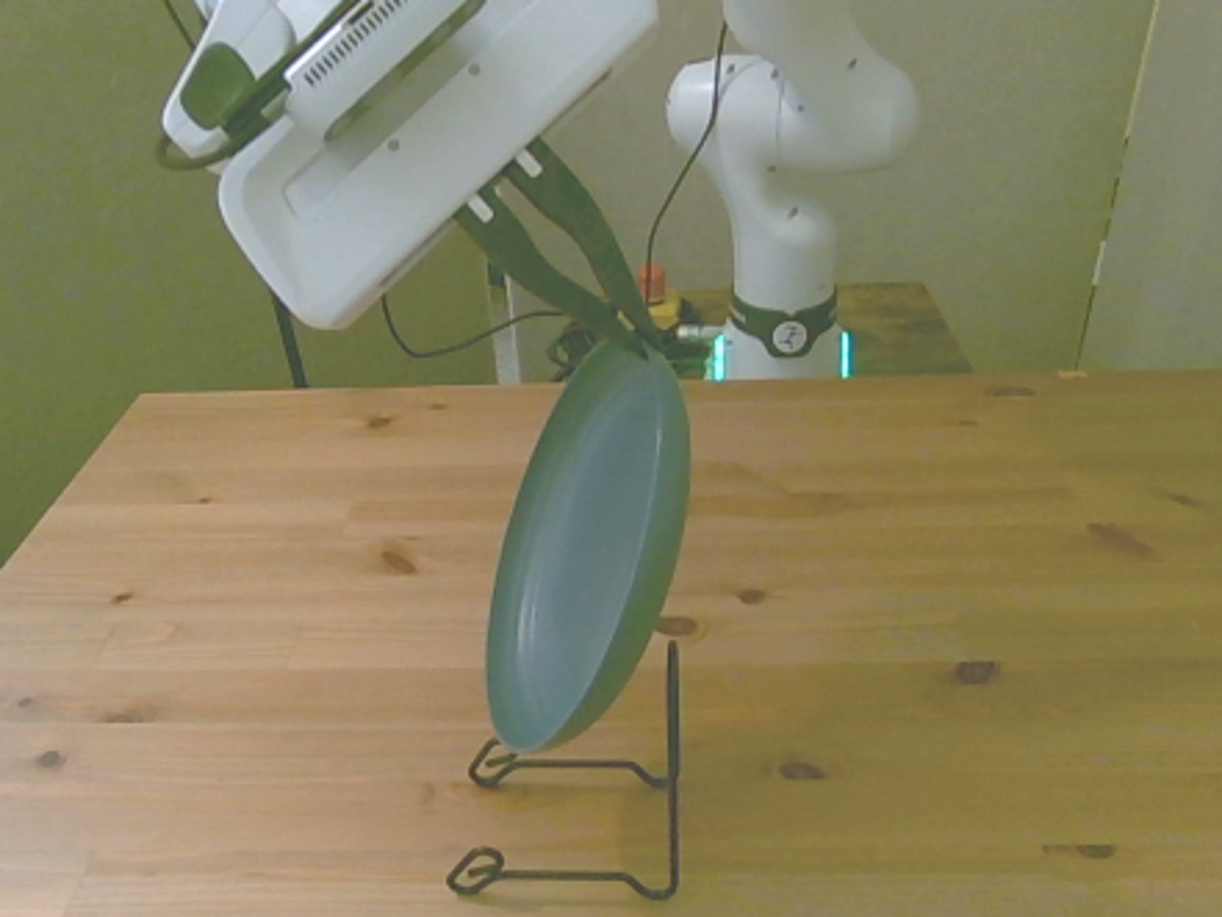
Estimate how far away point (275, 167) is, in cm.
44.0
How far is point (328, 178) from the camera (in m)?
0.442
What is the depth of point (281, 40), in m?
0.414
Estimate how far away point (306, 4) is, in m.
0.411
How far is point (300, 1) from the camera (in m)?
0.411
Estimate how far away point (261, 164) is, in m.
0.438
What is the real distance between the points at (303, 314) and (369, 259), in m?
0.036
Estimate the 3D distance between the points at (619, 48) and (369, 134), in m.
0.110
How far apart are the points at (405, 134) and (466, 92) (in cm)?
3.0
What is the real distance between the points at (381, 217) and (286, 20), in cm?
8.0
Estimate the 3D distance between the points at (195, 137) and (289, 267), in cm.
6.0
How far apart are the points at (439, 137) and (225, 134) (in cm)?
8.4
